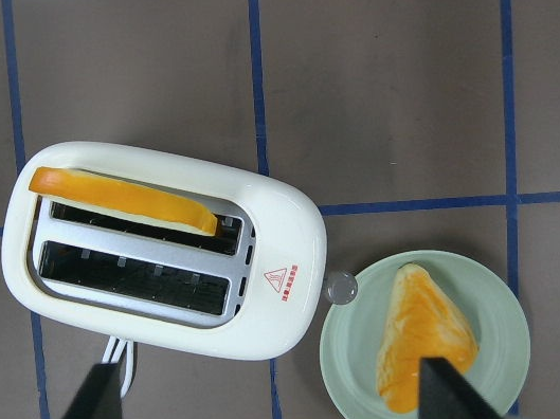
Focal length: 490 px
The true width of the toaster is 13.0 centimeters.
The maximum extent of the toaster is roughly 22.0 centimeters.
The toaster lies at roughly 33.5 centimeters from the camera.
